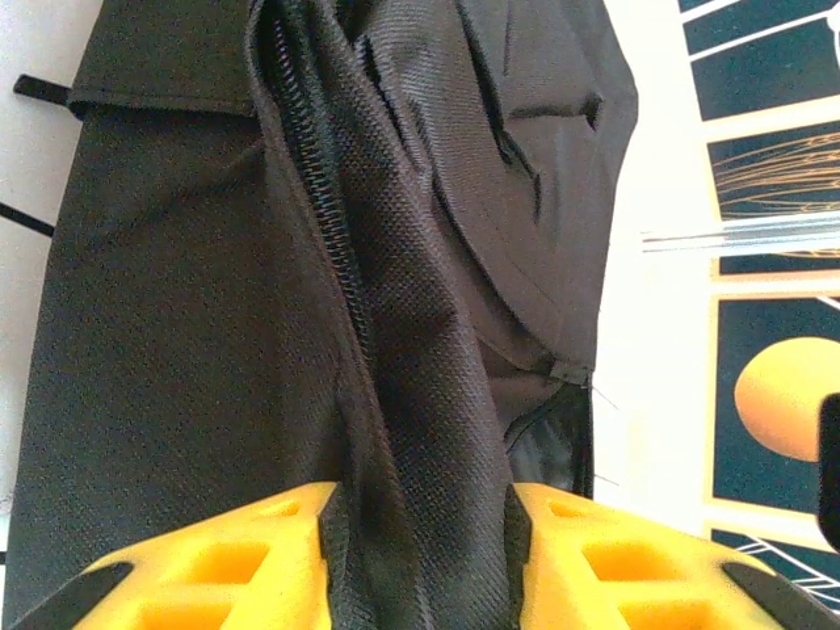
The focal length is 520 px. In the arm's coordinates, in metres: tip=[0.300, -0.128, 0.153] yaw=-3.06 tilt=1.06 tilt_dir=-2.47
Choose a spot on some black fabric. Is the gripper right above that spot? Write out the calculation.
Black fabric: at (205, 383)
Going straight down, the gripper lands at: (201, 458)
Offset right in the picture ≈ 0.003 m
Offset up in the picture ≈ 0.019 m
Picture right, in the arm's axes = (cos(yaw), sin(yaw)) = (cos(-3.06), sin(-3.06)) = (-0.997, -0.082)
Picture up, in the arm's axes = (-sin(yaw), cos(yaw)) = (0.082, -0.997)
Move = offset right × picture right + offset up × picture up = 0.003 × (-0.997, -0.082) + 0.019 × (0.082, -0.997) = (-0.001, -0.019) m
Target = tip + move = (0.300, -0.128) + (-0.001, -0.019) = (0.299, -0.147) m
Length of the move = √((-0.001)² + (-0.019)²) = 0.019 m
Lined up (within 0.02 m)? 0.019 < 0.02, so yes
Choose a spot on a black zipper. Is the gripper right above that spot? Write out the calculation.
Black zipper: at (286, 58)
Going straight down, the gripper lands at: (201, 458)
Offset right in the picture ≈ -0.011 m (measured parallel to the ground, though from here the point appears right of the landing spot)
Offset up in the picture ≈ 0.087 m
Picture right, in the arm's axes = (cos(yaw), sin(yaw)) = (cos(-3.06), sin(-3.06)) = (-0.997, -0.082)
Picture up, in the arm's axes = (-sin(yaw), cos(yaw)) = (0.082, -0.997)
Move = offset right × picture right + offset up × picture up = -0.011 × (-0.997, -0.082) + 0.087 × (0.082, -0.997) = (0.018, -0.086) m
Target = tip + move = (0.300, -0.128) + (0.018, -0.086) = (0.318, -0.214) m
Length of the move = √(0.018² + (-0.086)²) = 0.088 m
Lined up (within 0.02 m)? 0.088 ≥ 0.02, so no
